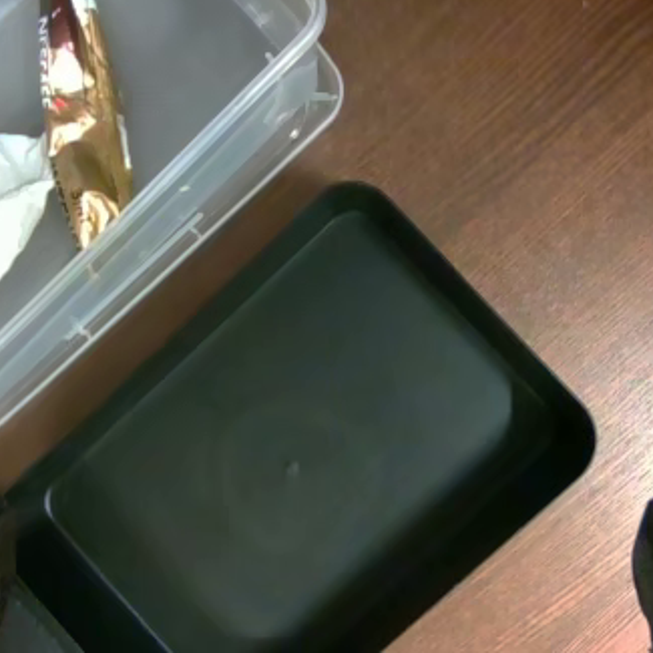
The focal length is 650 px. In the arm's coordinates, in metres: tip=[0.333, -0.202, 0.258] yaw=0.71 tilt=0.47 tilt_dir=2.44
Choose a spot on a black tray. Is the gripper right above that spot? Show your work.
Black tray: at (340, 439)
Where the gripper would land: (360, 371)
Error right in the image ≈ -0.011 m
Error up in the image ≈ -0.038 m
Image right, in the arm's axes = (cos(yaw), sin(yaw)) = (cos(0.71), sin(0.71)) = (0.758, 0.652)
Image up, in the arm's axes = (-sin(yaw), cos(yaw)) = (-0.652, 0.758)
Move = error right × image right + error up × image up = -0.011 × (0.758, 0.652) + (-0.038) × (-0.652, 0.758) = (0.016, -0.036) m
Target = tip + move = (0.333, -0.202) + (0.016, -0.036) = (0.349, -0.238) m
Distance to move = √(0.016² + (-0.036)²) = 0.039 m
Lined up (within 0.02 m)? 0.039 ≥ 0.02, so no
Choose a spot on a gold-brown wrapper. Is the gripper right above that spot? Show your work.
Gold-brown wrapper: at (87, 147)
Where the gripper would land: (360, 371)
Error right in the image ≈ -0.139 m
Error up in the image ≈ 0.116 m
Image right, in the arm's axes = (cos(yaw), sin(yaw)) = (cos(0.71), sin(0.71)) = (0.758, 0.652)
Image up, in the arm's axes = (-sin(yaw), cos(yaw)) = (-0.652, 0.758)
Move = error right × image right + error up × image up = -0.139 × (0.758, 0.652) + 0.116 × (-0.652, 0.758) = (-0.181, -0.003) m
Target = tip + move = (0.333, -0.202) + (-0.181, -0.003) = (0.152, -0.205) m
Distance to move = √((-0.181)² + (-0.003)²) = 0.181 m
Lined up (within 0.02 m)? 0.181 ≥ 0.02, so no
